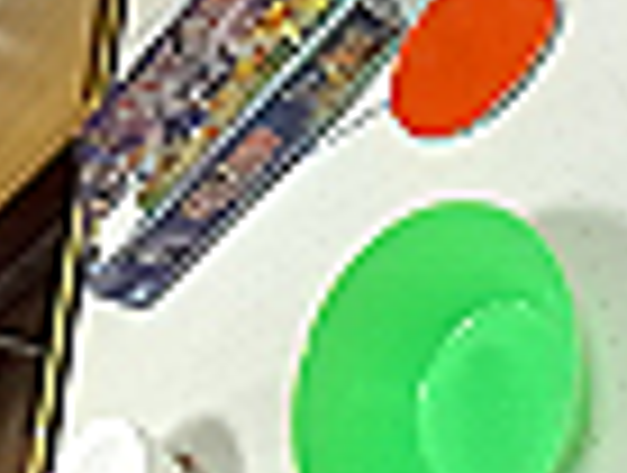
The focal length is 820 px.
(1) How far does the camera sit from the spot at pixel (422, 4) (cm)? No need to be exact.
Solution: 69
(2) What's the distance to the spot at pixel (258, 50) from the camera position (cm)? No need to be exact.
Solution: 74
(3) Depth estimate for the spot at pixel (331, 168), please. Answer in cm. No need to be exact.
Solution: 71
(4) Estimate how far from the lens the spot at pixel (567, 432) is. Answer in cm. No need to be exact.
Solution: 39
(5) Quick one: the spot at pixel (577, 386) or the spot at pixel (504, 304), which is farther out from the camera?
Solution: spot at pixel (504, 304)
